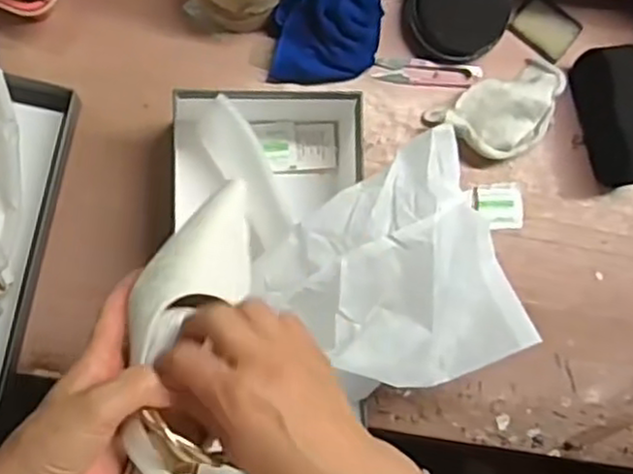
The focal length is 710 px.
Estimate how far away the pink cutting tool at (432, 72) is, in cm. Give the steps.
Opposite edges: (372, 68), (480, 78)
Real size parallel to the image plane ≈ 10.3 cm
Apparent size = √((480 − 372)² + (78 − 68)²) = 108 px
Depth = focal length × real size / apparent size = 710 × 10.3 / 108 = 67.7 cm
